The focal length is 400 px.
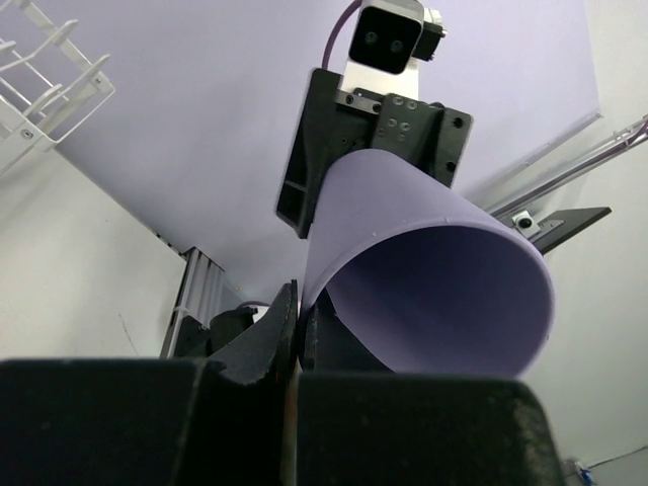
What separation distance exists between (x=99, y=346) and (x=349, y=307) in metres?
0.47

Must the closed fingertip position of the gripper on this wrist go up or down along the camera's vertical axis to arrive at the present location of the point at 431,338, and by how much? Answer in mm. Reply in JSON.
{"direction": "down", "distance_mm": 23}

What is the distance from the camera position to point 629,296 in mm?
1215

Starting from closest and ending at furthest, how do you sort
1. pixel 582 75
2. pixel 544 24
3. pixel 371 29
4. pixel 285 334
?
pixel 285 334, pixel 371 29, pixel 544 24, pixel 582 75

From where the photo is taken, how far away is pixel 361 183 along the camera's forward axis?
0.16m

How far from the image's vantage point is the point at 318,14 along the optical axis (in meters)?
0.61

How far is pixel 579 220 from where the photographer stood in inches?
28.27

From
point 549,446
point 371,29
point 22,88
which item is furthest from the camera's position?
point 22,88

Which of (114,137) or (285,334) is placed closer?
(285,334)

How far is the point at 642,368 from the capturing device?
57.66 inches

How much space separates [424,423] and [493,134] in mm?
871

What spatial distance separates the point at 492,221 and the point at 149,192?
0.75 metres

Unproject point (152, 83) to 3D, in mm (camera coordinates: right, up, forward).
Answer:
(-277, 264, 640)

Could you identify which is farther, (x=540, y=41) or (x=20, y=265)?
(x=540, y=41)

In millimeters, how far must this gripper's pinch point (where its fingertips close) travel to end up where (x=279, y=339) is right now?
59

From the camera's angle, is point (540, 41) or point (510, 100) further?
point (510, 100)

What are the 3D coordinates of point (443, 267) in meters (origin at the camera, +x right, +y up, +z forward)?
(0.058, -0.011, 0.190)

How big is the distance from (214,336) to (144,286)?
6.75 inches

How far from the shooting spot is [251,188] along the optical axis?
2.550 feet

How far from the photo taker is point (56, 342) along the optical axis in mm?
481

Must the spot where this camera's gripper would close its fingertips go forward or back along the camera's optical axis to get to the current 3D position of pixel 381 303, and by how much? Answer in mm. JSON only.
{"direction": "forward", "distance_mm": 54}

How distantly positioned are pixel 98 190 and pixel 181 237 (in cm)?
18.8

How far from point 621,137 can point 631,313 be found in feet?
2.55

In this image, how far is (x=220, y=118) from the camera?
68.8 centimetres

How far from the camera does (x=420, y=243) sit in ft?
0.68

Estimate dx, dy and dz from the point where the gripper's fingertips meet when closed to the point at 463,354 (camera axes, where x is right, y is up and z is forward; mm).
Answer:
(62, -26, 9)

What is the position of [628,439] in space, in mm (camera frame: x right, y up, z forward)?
(1417, -901, 1820)
